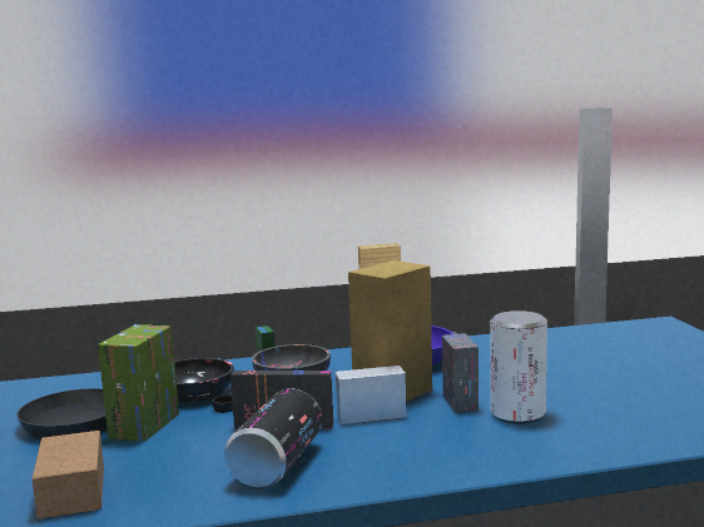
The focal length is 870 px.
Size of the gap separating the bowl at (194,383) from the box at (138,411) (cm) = 1.7
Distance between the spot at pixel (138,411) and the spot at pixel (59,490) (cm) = 17.6
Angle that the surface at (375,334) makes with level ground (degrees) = 90
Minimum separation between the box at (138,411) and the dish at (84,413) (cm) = 0.6
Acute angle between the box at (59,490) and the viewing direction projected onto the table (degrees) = 14
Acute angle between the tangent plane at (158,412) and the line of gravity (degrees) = 0
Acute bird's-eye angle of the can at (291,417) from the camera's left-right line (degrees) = 74
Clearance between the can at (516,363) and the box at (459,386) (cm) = 1.6
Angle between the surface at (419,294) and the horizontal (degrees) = 90
